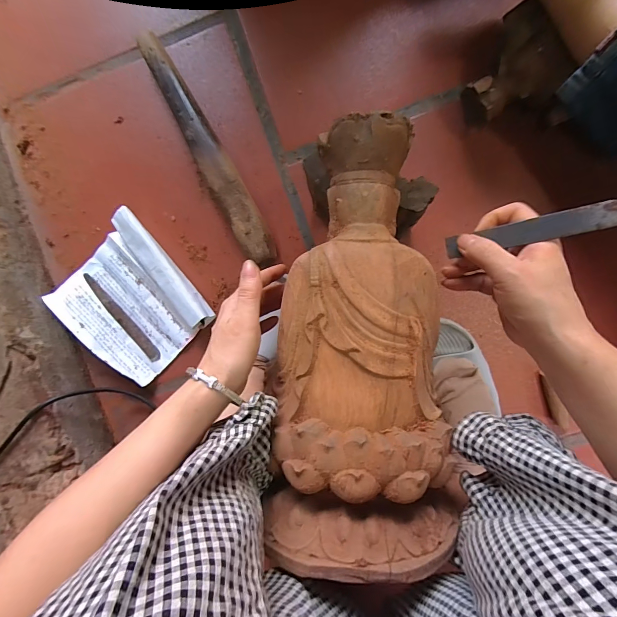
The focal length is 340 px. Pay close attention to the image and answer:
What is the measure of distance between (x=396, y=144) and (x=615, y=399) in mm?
253

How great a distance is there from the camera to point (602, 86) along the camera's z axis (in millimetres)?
361

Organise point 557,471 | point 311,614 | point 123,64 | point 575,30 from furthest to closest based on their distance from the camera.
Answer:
point 123,64 > point 575,30 > point 311,614 > point 557,471

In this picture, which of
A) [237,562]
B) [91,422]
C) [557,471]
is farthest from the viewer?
[91,422]

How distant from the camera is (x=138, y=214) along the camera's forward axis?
537 millimetres

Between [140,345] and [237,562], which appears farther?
[140,345]

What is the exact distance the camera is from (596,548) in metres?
0.16

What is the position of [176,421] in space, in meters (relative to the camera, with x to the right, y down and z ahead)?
(-0.103, 0.087, 0.263)

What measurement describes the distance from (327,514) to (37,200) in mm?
652

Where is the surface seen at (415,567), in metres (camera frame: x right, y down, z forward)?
(0.087, 0.212, 0.278)

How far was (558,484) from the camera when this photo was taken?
0.22m

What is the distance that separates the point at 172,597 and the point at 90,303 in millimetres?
496

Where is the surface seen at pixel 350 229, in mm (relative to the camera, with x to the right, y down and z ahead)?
(38, -71, 302)

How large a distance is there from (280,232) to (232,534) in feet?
1.31

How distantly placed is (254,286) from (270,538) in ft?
0.73

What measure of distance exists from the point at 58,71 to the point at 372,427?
749 mm

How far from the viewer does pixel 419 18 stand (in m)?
0.50

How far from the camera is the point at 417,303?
300mm

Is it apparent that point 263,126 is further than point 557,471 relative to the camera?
Yes

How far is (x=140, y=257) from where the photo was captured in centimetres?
51.8

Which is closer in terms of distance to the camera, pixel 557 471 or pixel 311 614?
pixel 557 471

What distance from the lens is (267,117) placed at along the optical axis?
526 mm

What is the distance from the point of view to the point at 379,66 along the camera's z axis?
50.2 centimetres
